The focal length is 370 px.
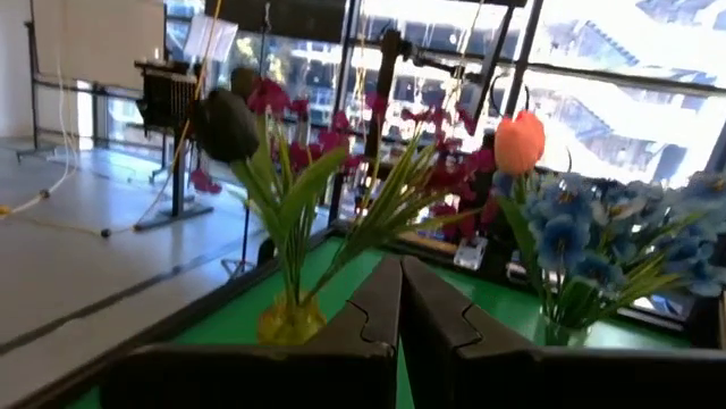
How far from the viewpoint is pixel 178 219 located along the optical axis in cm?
309.2

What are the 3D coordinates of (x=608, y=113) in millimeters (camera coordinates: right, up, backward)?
(2035, 798, -3055)

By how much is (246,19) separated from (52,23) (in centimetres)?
188.1

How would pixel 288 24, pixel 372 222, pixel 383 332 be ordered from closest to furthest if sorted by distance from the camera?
pixel 383 332
pixel 372 222
pixel 288 24

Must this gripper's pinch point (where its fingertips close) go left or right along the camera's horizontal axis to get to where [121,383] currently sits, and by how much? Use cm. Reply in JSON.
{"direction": "left", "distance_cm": 3.3}

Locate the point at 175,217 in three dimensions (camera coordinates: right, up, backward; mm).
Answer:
(-1625, -79, -3110)

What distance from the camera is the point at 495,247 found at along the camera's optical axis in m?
0.76

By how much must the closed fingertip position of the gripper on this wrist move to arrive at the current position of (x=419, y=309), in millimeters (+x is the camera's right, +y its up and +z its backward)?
(2, -3, 29)

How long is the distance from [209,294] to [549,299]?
42.8 cm

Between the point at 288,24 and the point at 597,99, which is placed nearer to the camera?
the point at 597,99

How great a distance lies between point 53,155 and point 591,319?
526.3cm

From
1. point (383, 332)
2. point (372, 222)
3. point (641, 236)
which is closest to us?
point (383, 332)

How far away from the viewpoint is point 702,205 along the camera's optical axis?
8.14 inches

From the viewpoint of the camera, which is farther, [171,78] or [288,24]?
[288,24]

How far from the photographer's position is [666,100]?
9.574ft

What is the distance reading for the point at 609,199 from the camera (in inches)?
9.49

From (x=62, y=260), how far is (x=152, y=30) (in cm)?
246.4

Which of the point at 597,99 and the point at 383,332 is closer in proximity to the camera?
the point at 383,332

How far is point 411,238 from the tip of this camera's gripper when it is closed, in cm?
80.0

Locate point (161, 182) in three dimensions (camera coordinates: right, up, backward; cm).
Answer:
(-212.6, 26.9, -379.5)

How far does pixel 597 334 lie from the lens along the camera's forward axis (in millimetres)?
629

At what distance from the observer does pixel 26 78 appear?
12.642 ft

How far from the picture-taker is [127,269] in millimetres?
2231

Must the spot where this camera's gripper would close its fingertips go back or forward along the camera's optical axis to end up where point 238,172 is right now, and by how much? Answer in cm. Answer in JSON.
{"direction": "forward", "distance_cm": 14.5}

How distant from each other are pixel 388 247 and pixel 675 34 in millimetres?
3400

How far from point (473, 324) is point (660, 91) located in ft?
12.54

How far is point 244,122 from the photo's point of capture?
219 millimetres
